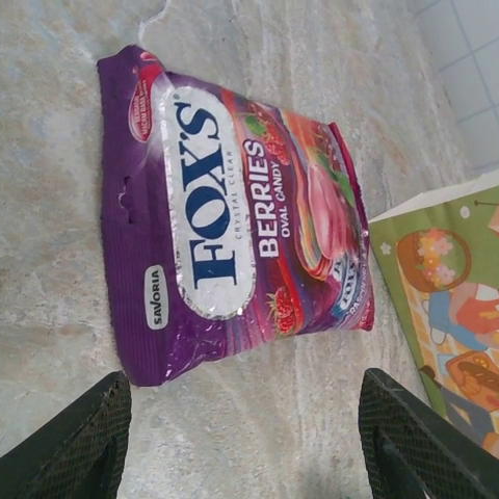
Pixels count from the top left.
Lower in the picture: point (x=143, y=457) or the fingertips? point (x=143, y=457)
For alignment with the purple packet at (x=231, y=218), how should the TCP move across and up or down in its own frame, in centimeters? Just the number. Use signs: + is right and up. -0.5, +0.9
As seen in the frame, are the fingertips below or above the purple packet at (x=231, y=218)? below
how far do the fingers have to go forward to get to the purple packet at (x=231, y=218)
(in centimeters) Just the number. 8.3
